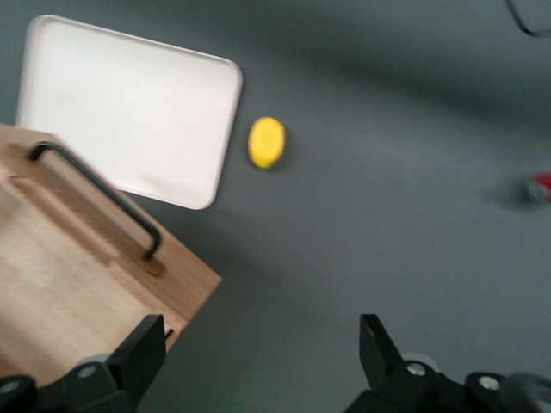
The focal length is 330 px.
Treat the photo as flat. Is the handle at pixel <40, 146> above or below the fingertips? above
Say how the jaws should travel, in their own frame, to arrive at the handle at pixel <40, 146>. 24.0 cm to the left; 9.1 cm up; 19.9 cm forward
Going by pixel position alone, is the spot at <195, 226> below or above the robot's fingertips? above
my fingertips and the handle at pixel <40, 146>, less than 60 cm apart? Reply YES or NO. YES
